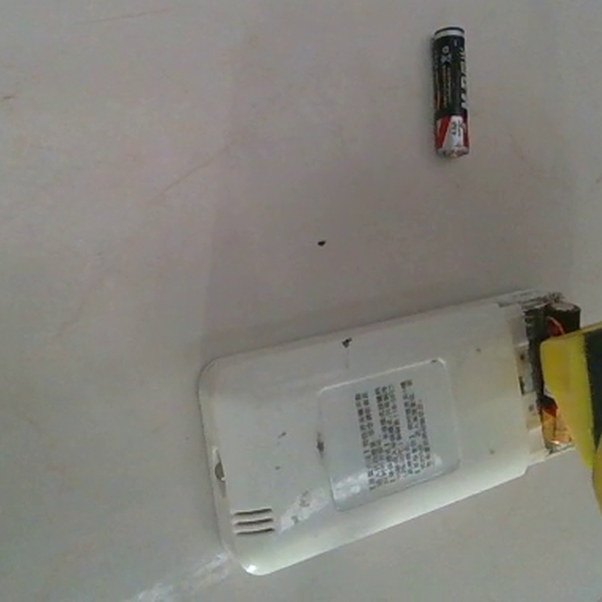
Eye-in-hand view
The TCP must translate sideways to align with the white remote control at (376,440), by 2.6 centimetres right.
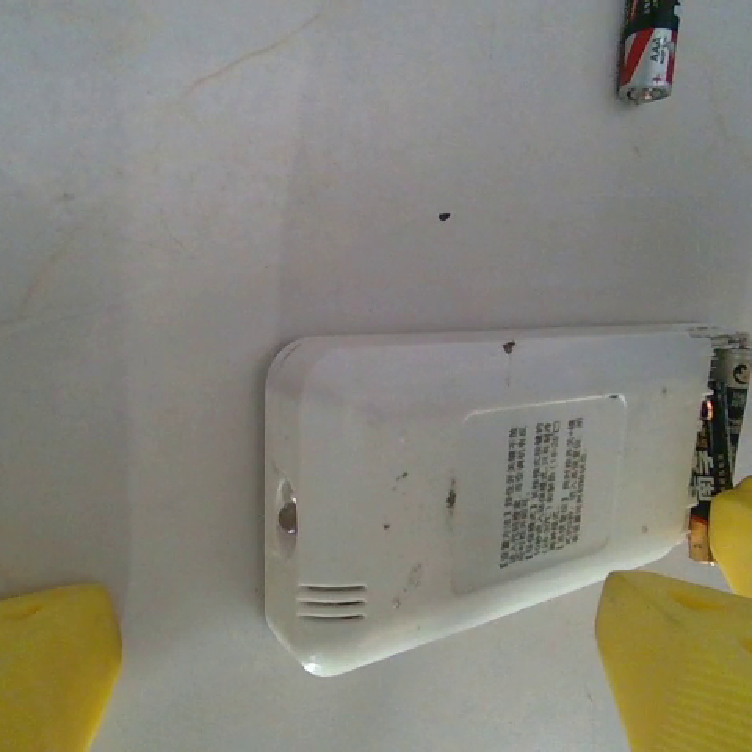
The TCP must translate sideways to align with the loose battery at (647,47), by 6.0 centimetres right.
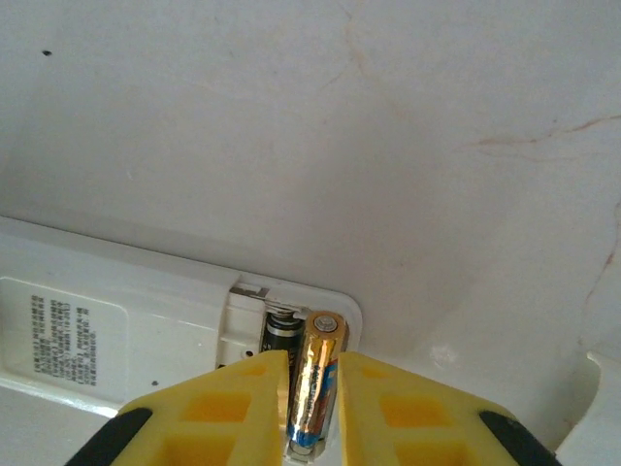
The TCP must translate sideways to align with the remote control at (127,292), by 5.0 centimetres left.
